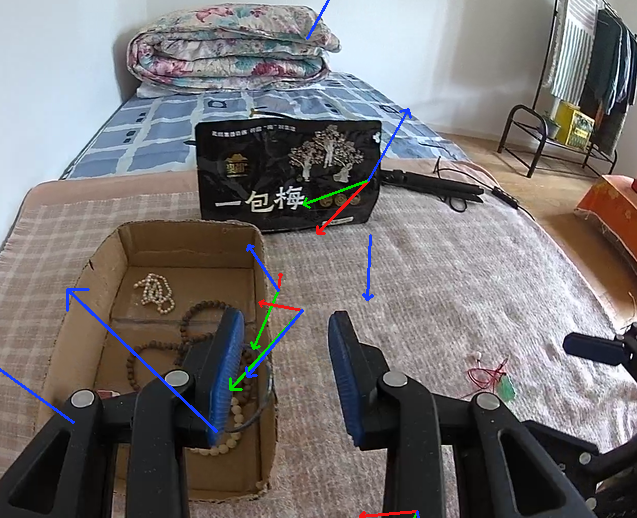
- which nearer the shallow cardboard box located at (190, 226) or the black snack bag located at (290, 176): the shallow cardboard box
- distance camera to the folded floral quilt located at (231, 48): 861 millimeters
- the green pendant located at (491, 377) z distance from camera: 290 millimeters
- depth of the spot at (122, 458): 183 millimeters
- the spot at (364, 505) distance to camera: 194 millimeters
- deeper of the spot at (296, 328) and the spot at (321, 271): the spot at (321, 271)
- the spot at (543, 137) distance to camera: 1421 millimeters
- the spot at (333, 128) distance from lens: 357 millimeters
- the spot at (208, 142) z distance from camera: 320 millimeters
